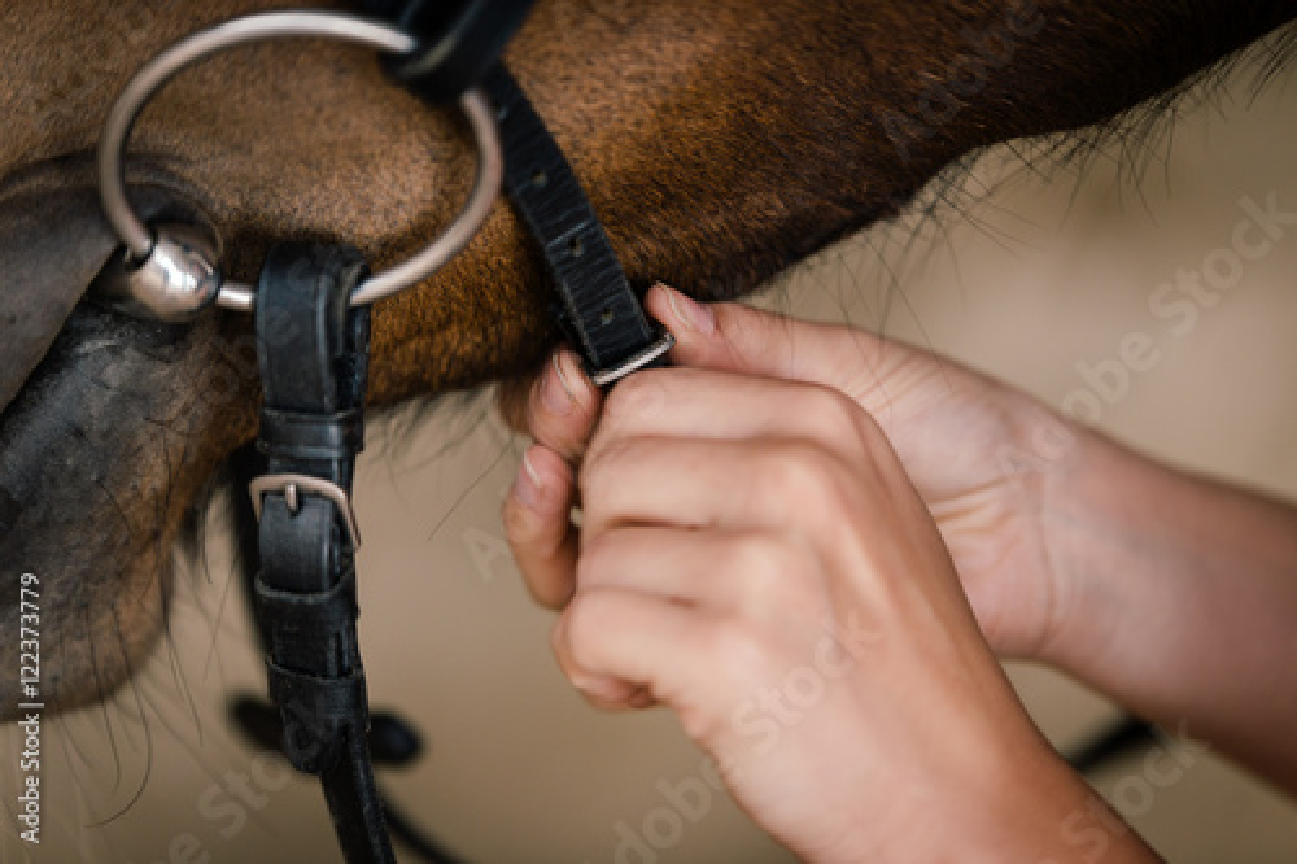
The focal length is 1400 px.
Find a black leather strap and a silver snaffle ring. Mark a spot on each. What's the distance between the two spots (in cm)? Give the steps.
Black leather strap: at (571, 242), depth ≈ 27.0 cm
Silver snaffle ring: at (180, 255), depth ≈ 24.9 cm
Difference in the image plane ≈ 6.9 cm
Depth difference = 27.0 − 24.9 = 2.1 cm
Total distance = √(difference in the image plane² + depth difference²) = √(6.9² + 2.1²) = 7.2 cm
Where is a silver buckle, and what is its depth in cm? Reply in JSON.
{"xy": [309, 489], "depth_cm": 26.9}
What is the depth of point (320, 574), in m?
0.27
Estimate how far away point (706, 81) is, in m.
0.27
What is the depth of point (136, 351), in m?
0.28
